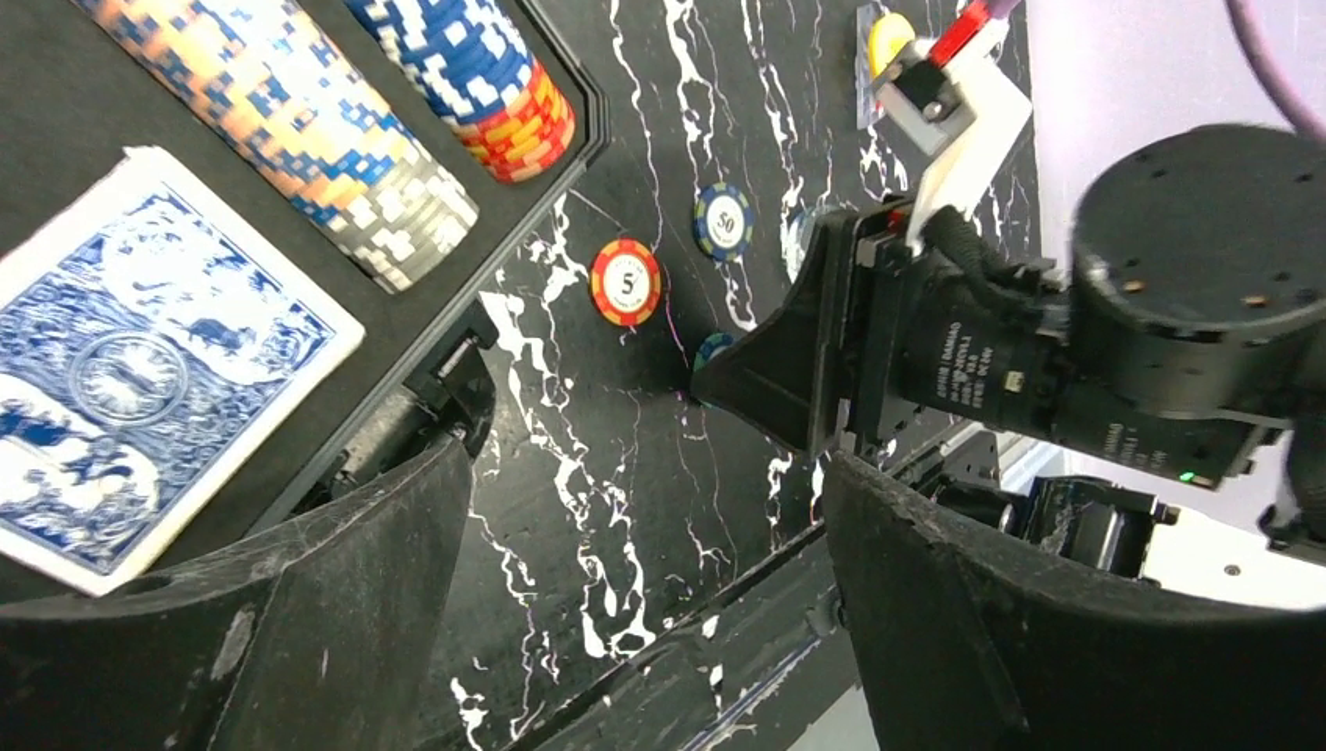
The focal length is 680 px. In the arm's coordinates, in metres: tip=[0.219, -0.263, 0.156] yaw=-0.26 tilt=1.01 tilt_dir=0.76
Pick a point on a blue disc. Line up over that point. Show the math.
Blue disc: pixel (724, 215)
Spot straight below the gripper: (441, 417)
Offset right in the picture ≈ 0.166 m
Offset up in the picture ≈ 0.092 m
Picture right, in the arm's axes = (cos(yaw), sin(yaw)) = (cos(-0.26), sin(-0.26)) = (0.966, -0.257)
Picture up, in the arm's axes = (-sin(yaw), cos(yaw)) = (0.257, 0.966)
Move = offset right · picture right + offset up · picture up = 0.166 · (0.966, -0.257) + 0.092 · (0.257, 0.966) = (0.184, 0.046) m
Goal = tip + move = (0.219, -0.263) + (0.184, 0.046) = (0.403, -0.217) m
Distance to move = √(0.184² + 0.046²) = 0.190 m
Already lined up (within 0.02 m)? 0.190 ≥ 0.02, so no
